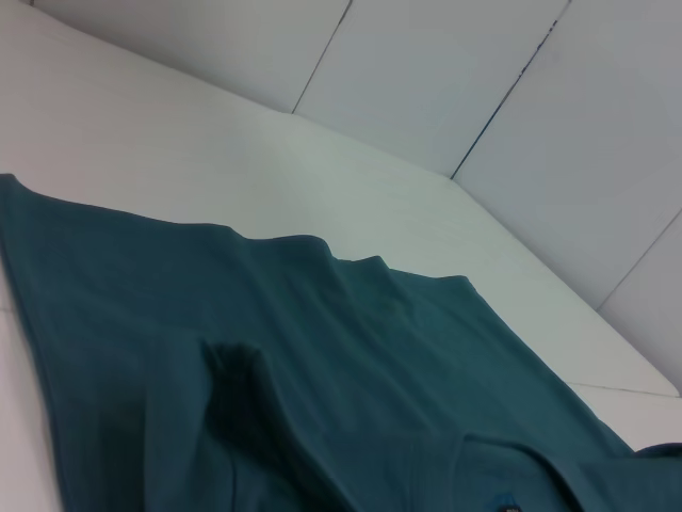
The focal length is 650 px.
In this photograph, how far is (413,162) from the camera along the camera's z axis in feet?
3.88

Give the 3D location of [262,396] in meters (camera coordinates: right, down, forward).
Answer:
(-0.032, 0.061, 0.293)

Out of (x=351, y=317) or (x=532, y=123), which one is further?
(x=532, y=123)

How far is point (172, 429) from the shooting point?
0.26m

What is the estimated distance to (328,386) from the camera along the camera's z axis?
43.5cm

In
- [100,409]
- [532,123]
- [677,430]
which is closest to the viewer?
[100,409]

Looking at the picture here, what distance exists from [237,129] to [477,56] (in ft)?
1.63

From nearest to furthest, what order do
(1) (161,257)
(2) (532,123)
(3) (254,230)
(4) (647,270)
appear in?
1. (1) (161,257)
2. (3) (254,230)
3. (4) (647,270)
4. (2) (532,123)

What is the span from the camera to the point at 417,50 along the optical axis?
3.408 ft

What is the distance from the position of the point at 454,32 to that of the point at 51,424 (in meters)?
0.93

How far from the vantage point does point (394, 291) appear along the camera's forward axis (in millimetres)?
612

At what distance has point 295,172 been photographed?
788mm

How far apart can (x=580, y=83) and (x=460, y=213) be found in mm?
294

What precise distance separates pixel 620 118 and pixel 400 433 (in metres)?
0.79

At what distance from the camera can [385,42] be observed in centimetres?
100.5

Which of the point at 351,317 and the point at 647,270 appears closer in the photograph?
the point at 351,317

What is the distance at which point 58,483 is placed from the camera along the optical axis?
0.28 m

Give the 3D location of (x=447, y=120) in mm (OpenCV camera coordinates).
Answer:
(201, -249, 1154)

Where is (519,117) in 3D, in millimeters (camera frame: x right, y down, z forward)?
(329, -253, 1158)

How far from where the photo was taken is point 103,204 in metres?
0.49

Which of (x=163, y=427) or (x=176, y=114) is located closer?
(x=163, y=427)

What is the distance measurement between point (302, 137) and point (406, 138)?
0.877 ft

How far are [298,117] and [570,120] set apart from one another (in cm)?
45.0
